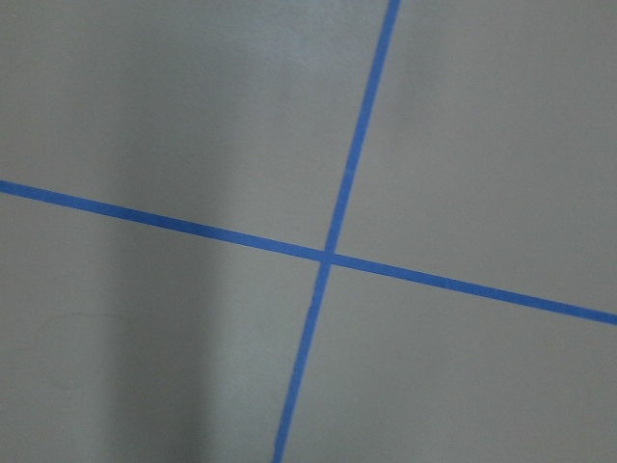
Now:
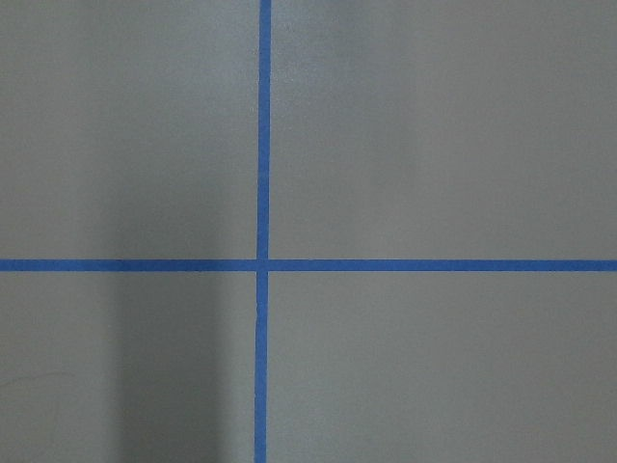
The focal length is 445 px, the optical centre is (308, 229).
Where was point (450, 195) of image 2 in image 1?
[473, 176]
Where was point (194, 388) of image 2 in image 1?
[198, 319]
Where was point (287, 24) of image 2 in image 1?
out of view
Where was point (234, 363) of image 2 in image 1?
[239, 302]
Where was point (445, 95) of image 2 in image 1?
[489, 74]
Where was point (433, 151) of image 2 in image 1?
[465, 129]
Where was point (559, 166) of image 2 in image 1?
[586, 164]
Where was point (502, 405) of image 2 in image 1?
[482, 380]
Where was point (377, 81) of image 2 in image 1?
[423, 48]
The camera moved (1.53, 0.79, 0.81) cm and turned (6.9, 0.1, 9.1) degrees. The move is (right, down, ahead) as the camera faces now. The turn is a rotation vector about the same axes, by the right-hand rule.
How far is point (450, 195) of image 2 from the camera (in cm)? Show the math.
Match in image 1: (473, 176)
Lens distortion: small
Corrected for the turn = (473, 176) rotated by (-6.9, -0.1, -9.1) degrees = (464, 205)
Parallax in x = 464 - 450 = 14 px
Pixels from centre = 464 - 308 = 156 px
Depth = (focal length * move right - pixels from centre * move ahead) / parallax = (445 * 1.53 - 156 * 0.81) / 14 = (680.85 - 126.36) / 14 = 554.49 / 14 = 39.6 cm
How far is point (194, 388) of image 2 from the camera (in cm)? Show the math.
Match in image 1: (198, 319)
Lens distortion: small
Corrected for the turn = (198, 319) rotated by (-6.9, -0.1, -9.1) degrees = (214, 393)
Parallax in x = 214 - 194 = 20 px
Pixels from centre = 214 - 308 = -94 px
Depth = (focal length * move right - pixels from centre * move ahead) / parallax = (445 * 1.53 - (-94) * 0.81) / 20 = (680.85 - (-76.14)) / 20 = 756.99 / 20 = 37.8 cm
